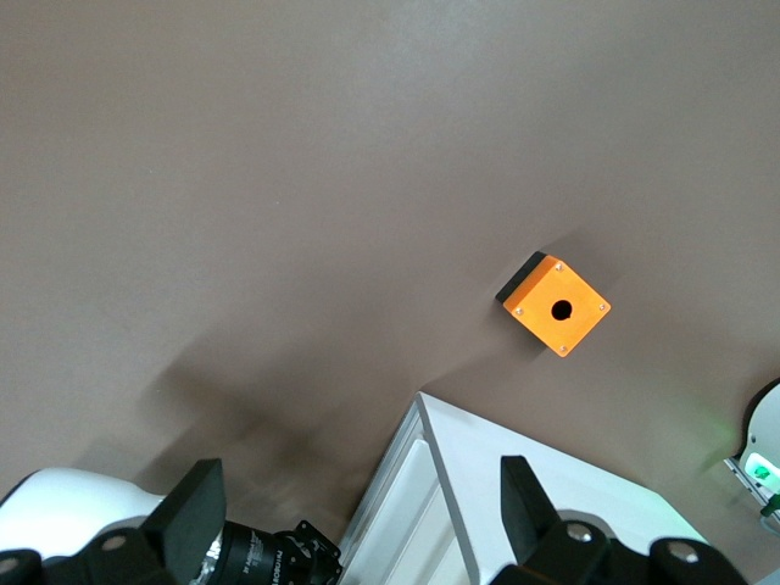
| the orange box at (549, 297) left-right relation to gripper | right |
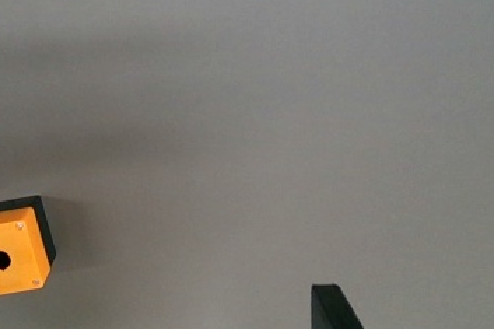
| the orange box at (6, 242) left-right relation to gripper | left |
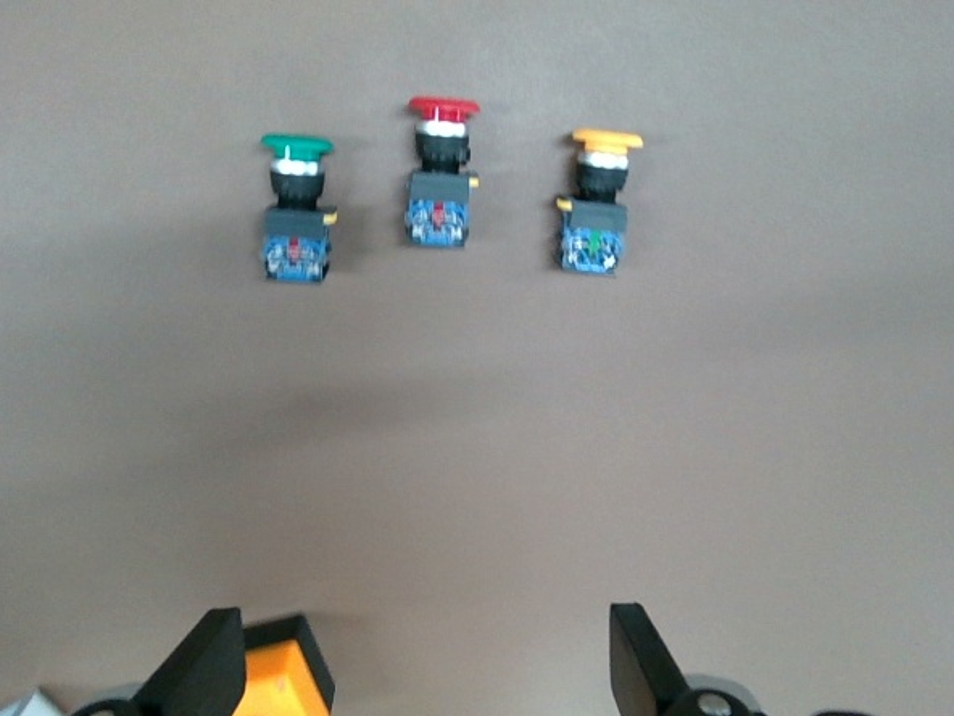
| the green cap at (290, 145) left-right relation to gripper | left |
